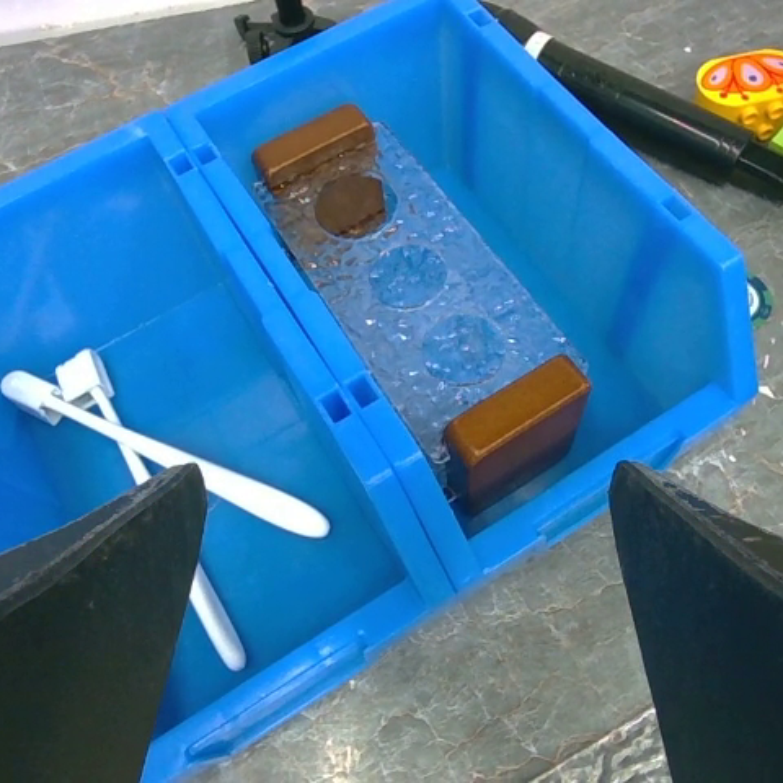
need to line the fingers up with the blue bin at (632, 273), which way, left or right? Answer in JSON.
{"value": "right"}
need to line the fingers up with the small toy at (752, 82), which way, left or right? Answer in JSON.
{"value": "right"}
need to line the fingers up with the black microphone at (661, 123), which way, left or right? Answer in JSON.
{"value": "right"}
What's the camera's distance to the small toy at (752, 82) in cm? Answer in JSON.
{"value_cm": 40.0}
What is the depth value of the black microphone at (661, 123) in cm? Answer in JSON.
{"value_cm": 39.9}
